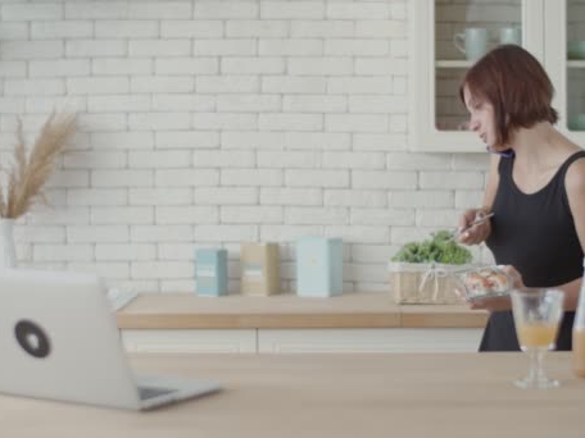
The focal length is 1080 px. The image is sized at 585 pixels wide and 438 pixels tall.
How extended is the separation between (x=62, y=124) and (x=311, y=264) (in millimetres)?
1131

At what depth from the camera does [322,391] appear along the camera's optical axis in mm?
2103

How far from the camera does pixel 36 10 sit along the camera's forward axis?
444 centimetres

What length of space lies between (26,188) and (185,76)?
0.79m

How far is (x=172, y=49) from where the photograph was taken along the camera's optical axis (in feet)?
14.5

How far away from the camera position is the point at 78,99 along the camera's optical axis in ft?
14.6

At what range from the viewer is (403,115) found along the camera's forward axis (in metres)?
4.41

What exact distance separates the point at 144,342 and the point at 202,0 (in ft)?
4.77

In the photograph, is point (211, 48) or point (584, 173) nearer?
point (584, 173)

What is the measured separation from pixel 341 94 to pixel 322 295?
2.72 feet

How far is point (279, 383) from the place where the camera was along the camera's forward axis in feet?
7.18

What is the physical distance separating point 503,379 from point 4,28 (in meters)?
2.98

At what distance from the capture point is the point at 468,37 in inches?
160

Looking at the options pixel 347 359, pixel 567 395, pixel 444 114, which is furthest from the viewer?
pixel 444 114

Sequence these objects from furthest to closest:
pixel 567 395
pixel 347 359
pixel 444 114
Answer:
pixel 444 114, pixel 347 359, pixel 567 395

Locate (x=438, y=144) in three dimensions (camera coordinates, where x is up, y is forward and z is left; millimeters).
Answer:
(282, 4062, -548)

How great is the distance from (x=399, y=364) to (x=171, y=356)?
536mm

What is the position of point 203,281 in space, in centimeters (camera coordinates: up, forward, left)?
(-25, 430, 35)

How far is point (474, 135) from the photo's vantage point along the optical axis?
4041 mm

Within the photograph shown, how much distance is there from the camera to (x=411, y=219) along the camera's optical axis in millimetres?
4422

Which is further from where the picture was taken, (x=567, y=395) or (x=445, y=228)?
(x=445, y=228)

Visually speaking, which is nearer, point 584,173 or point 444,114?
point 584,173

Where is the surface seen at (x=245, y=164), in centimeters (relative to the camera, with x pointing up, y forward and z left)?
(22, 442, 19)
